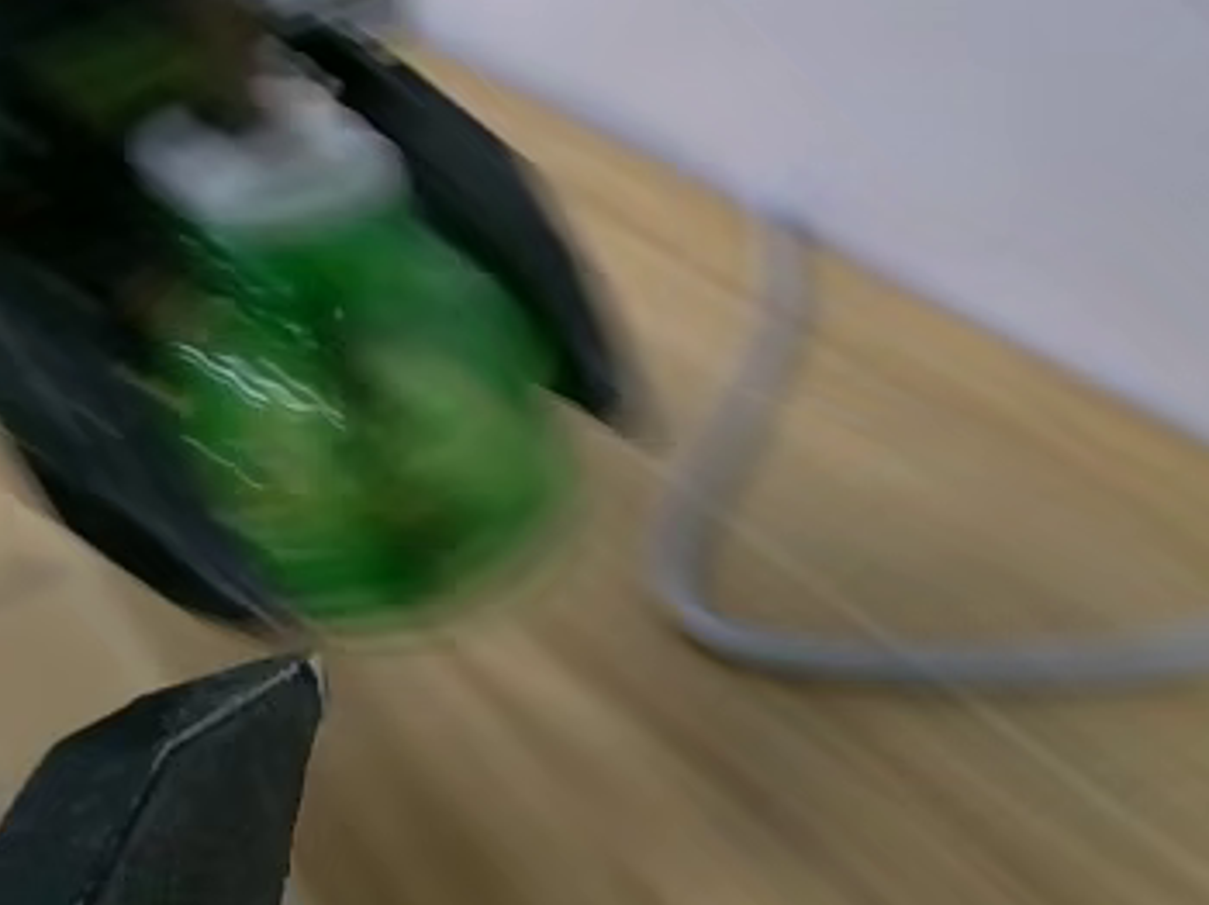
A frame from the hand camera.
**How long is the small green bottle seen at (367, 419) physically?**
7.5 cm.

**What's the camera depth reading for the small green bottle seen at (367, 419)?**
15.7 cm.

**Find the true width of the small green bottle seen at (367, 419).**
4.1 cm.

